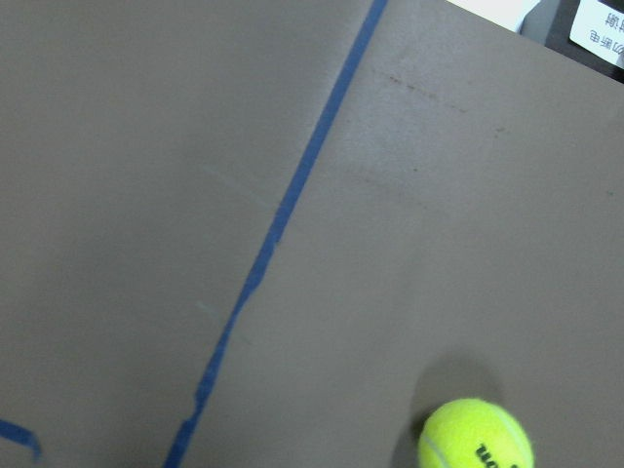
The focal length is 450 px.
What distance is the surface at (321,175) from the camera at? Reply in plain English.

As far as I can tell, the surface at (321,175) is 32.9 cm from the camera.

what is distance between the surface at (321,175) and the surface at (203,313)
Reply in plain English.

The surface at (203,313) lies at a distance from the surface at (321,175) of about 12.9 cm.

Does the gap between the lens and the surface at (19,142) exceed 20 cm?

yep

